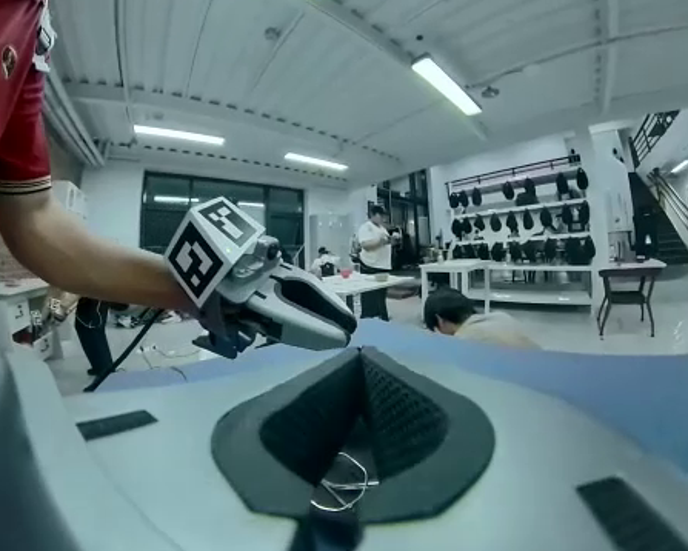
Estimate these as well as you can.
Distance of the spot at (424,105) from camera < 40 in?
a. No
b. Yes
a. No
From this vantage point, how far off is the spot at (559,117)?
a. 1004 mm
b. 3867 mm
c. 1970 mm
c. 1970 mm
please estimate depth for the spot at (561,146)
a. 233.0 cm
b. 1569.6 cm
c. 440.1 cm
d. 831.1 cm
a. 233.0 cm
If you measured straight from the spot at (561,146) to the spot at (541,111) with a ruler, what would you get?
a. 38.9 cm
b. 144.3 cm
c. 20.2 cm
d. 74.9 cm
d. 74.9 cm
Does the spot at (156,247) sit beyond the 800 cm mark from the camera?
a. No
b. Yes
a. No
